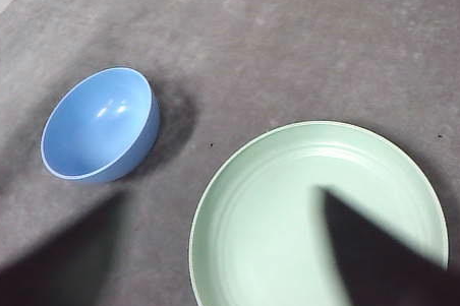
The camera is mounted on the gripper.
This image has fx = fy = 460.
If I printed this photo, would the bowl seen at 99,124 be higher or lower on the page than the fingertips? higher
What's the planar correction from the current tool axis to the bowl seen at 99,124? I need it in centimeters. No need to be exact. left 14 cm, then down 15 cm
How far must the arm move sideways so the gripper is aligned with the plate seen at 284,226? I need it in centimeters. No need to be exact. right 5 cm
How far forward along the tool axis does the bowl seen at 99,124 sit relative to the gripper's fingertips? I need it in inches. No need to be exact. approx. 15 in
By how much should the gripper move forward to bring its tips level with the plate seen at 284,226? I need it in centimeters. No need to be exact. approx. 21 cm
